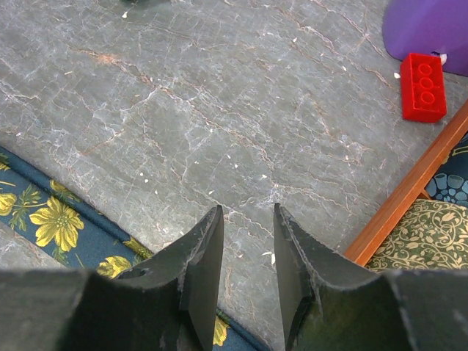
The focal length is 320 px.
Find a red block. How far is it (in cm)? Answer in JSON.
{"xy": [422, 87], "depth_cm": 29.3}
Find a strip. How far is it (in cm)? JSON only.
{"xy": [23, 198], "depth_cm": 23.9}
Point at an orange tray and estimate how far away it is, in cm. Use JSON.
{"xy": [419, 183], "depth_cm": 23.2}
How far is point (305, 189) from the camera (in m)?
0.28
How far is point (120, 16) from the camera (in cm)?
32.6
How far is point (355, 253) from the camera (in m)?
0.23
